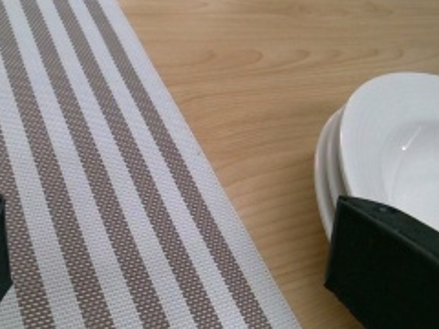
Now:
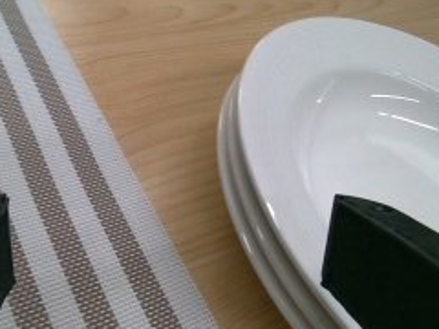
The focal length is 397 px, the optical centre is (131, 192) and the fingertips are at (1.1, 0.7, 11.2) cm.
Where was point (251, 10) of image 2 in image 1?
[323, 56]
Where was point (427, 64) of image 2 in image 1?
out of view
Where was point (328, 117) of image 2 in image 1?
[412, 164]
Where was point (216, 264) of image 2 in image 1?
[306, 288]
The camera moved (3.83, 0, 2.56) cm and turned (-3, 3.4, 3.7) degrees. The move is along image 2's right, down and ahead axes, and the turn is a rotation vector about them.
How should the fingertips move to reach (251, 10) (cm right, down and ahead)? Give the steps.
Same point in image 1: (323, 56)
Lens distortion: small
Without the rotation = (323, 56) rotated by (3, -3.4, -3.7) degrees = (289, 25)
Disparity in x = 289 - 251 = 38 px
Pixels from centre = 289 - 131 = 158 px
Depth = (focal length · move right - pixels from centre · move ahead) / disparity = (397 · 3.83 - 158 · 2.56) / 38 = (1520.51 - 404.48) / 38 = 1116.03 / 38 = 29.4 cm
Right of the camera ≈ 9.0 cm
Down from the camera ≈ -13.7 cm
From the fingertips = (right, down, depth) - fingertips = (9.0, -13.7, 29.4) - (1.1, 0.7, 11.2) = (7.9, -14.4, 18.2) cm
Would the fingertips close on that exact spot? no
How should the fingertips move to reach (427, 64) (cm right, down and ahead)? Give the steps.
Same point in image 1: out of view, so can't triangulate
Estimated depth ≈ 21.6 cm
Right of the camera ≈ 16.3 cm
Down from the camera ≈ -7.1 cm
From the fingertips = (right, down, depth) - fingertips = (16.3, -7.1, 21.6) - (1.1, 0.7, 11.2) = (15.2, -7.8, 10.4) cm
Would the fingertips close on that exact spot? no
